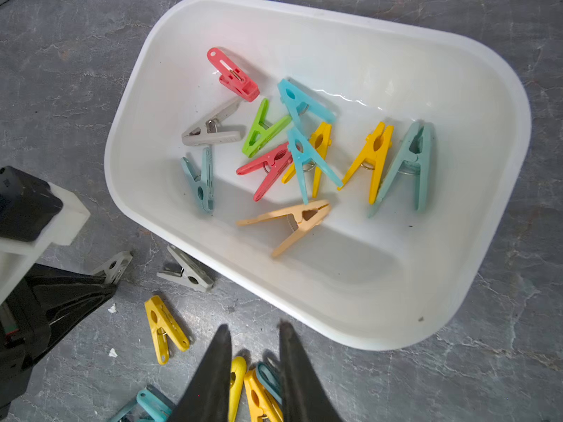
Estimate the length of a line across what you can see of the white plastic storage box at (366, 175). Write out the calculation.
Actual span ~ 24.3 cm
Endpoints: (129, 80), (496, 227)
Apparent span = sqrt((496 - 129)**2 + (227 - 80)**2) = 395 px
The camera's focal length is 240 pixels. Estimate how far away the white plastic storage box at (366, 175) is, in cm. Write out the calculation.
Depth = focal length * actual span / apparent span = 240 * 24.3 / 395 = 14.8 cm
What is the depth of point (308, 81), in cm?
20.0
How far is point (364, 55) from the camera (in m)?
0.15
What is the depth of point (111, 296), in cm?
23.3
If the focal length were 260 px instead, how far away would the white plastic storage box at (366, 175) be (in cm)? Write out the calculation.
Depth = focal length * actual span / apparent span = 260 * 24.3 / 395 = 16.0 cm
